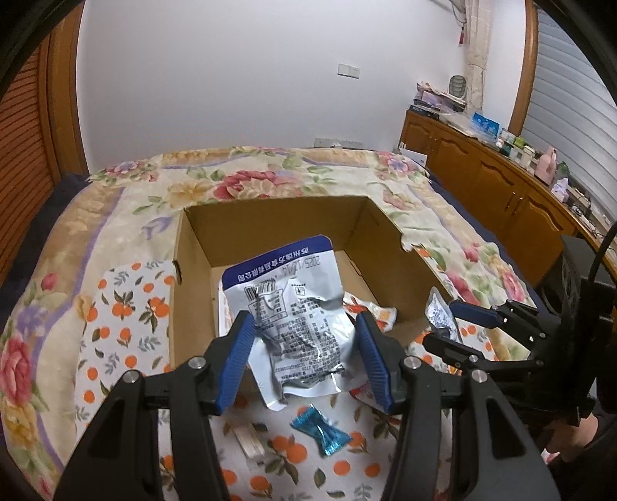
Operator: From this vantage point, how far off is the open brown cardboard box located at (269, 219)? I need it in m. Tell me briefly.
Robot: 0.371 m or so.
Operator: How far is the open brown cardboard box located at (269, 219) from the crumpled blue-topped silver foil pouch located at (295, 313)? I need it in m. Tell me briefly.
Robot: The distance is about 0.278 m.
Operator: How far away from the viewer does the spot at (461, 361) sit? I need it in m. Tell me briefly.
Robot: Roughly 0.137 m from the viewpoint.
